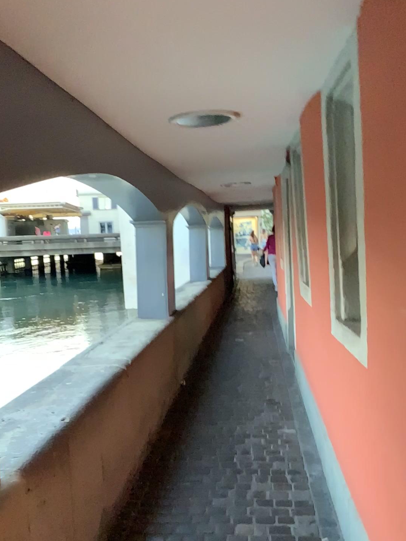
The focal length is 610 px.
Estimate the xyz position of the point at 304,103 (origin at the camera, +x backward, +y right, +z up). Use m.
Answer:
(-3.06, 0.50, 0.83)

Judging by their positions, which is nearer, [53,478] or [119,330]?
[53,478]

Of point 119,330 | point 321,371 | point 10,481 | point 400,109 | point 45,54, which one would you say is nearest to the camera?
point 400,109

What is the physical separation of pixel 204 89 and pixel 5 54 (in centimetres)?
94

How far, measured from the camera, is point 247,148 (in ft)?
14.7

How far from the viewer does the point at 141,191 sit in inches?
172

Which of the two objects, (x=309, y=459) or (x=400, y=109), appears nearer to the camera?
(x=400, y=109)

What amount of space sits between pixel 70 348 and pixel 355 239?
208 centimetres

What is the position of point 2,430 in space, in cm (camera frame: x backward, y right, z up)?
(-231, -77, -62)

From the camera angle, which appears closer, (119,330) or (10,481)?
(10,481)

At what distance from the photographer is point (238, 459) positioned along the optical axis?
3658 millimetres

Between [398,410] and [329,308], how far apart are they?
155 centimetres

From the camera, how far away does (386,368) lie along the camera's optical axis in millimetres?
1729

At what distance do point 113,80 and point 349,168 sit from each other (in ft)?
3.54

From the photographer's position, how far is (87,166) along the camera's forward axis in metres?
2.90

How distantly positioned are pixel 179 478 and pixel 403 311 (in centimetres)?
223

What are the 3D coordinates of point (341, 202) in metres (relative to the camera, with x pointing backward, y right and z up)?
(-2.89, 0.65, 0.32)

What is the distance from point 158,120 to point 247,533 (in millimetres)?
2141

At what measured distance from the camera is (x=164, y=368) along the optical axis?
4.52 m

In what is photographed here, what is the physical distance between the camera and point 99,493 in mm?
2756

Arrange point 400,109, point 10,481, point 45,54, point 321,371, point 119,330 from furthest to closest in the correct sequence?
point 119,330 > point 321,371 > point 45,54 > point 10,481 > point 400,109

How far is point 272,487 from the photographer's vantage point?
3.24 meters

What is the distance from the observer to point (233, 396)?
4.96 meters
